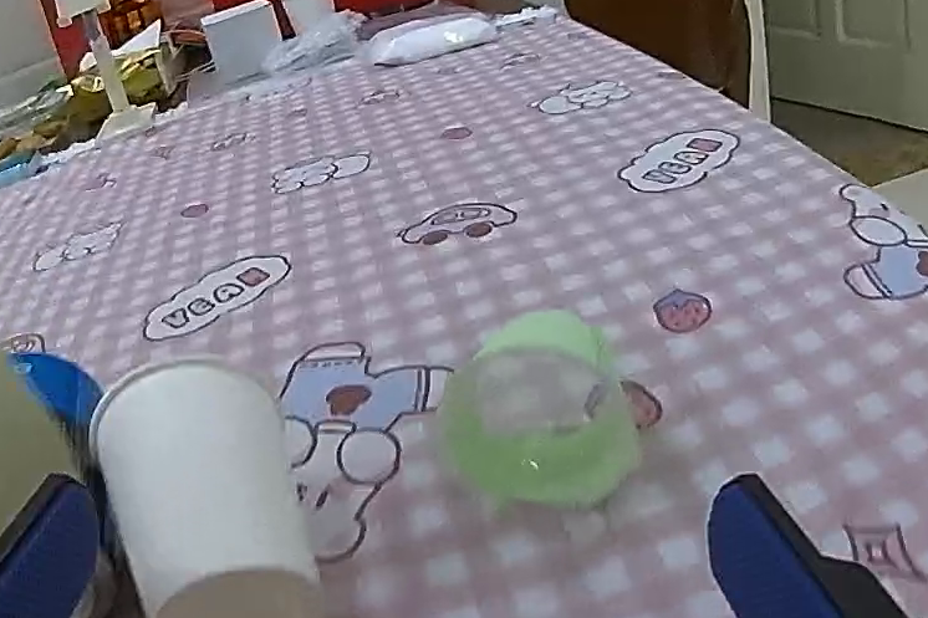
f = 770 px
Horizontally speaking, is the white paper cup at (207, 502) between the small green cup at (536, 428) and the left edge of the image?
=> Yes
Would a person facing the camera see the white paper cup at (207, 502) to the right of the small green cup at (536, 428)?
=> Yes
